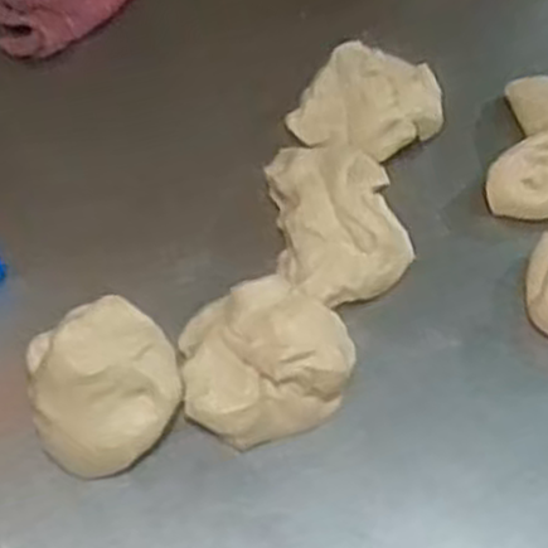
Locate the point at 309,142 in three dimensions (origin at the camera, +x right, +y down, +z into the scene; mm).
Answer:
(29, -108, 821)

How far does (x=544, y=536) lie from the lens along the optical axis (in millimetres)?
665

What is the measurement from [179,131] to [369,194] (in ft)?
0.653

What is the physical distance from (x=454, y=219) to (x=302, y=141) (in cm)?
13.9

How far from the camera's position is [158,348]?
675 millimetres

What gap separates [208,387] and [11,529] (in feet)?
0.505

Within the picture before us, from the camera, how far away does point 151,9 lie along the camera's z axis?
945 mm

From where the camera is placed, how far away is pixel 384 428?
697 mm

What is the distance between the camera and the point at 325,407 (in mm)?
690

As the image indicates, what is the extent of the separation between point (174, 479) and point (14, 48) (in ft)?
1.421

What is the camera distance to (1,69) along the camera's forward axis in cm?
87.5

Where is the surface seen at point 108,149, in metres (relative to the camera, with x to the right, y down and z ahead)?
(-0.141, -0.107, 0.855)

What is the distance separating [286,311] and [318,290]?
0.057 meters

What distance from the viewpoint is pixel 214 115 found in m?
0.885

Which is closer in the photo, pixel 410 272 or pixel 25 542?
pixel 25 542

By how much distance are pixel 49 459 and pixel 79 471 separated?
0.031 m

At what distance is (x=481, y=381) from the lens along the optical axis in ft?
2.379

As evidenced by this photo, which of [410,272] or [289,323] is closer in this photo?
[289,323]

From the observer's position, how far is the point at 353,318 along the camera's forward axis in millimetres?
733

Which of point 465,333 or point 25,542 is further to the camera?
point 465,333

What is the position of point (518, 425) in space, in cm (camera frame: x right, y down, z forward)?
(17.2, 10.6, 71.0)
